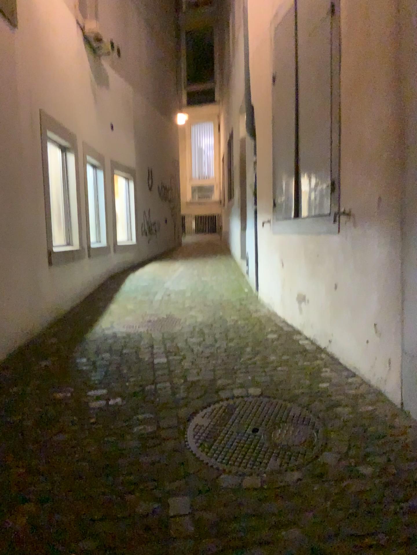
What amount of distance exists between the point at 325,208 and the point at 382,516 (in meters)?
2.13

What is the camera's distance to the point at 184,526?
172 cm

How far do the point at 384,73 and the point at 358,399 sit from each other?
1802 mm

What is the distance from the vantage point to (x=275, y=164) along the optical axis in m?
4.42

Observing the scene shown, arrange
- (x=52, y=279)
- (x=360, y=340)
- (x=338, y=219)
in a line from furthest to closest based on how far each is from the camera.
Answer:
(x=52, y=279)
(x=338, y=219)
(x=360, y=340)

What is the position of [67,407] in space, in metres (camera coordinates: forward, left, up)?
(2.68, 0.82, -0.80)

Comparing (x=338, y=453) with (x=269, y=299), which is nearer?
(x=338, y=453)

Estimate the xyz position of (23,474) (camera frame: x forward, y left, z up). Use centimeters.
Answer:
(205, 82, -91)

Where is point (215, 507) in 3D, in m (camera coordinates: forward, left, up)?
(1.79, -0.03, -0.93)

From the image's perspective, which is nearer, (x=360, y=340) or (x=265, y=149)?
(x=360, y=340)

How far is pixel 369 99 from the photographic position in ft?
8.63

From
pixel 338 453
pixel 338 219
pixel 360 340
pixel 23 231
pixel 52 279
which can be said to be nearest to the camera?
pixel 338 453

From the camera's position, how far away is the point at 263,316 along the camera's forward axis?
177 inches

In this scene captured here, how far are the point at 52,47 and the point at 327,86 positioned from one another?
9.45ft

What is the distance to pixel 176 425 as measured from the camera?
2.44 meters

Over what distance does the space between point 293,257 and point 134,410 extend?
204 cm

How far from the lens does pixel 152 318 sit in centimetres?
448

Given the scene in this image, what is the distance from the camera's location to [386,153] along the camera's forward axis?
2486mm

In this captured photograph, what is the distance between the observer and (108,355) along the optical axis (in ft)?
11.5

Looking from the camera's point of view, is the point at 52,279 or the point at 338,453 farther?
the point at 52,279

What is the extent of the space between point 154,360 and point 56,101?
9.48 ft

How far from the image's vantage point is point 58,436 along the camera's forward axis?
7.75 feet

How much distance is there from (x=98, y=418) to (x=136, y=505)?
0.79m
